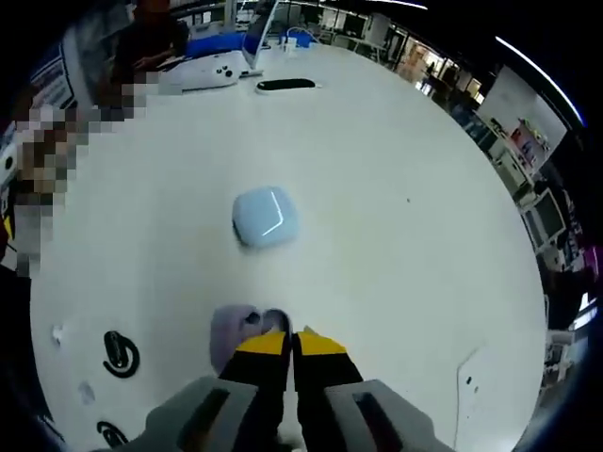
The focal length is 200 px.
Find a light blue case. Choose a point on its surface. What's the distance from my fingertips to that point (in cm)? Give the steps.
Where the fingertips would meet: at (310, 319), depth ~ 12.8 cm
Light blue case: at (265, 216), depth ~ 15.0 cm
Forward = object depth - fingertip depth = 15.0 - 12.8 = 2.2 cm
Right of the fingertips ~ -3.3 cm
Down from the fingertips ~ -7.2 cm
Distance = sqrt(forward**2 + right**2 + down**2) = sqrt(2.2**2 + (-3.3)**2 + (-7.2)**2) = 8.2 cm
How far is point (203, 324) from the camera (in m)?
0.127
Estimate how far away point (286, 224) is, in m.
0.154
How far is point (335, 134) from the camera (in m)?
0.245
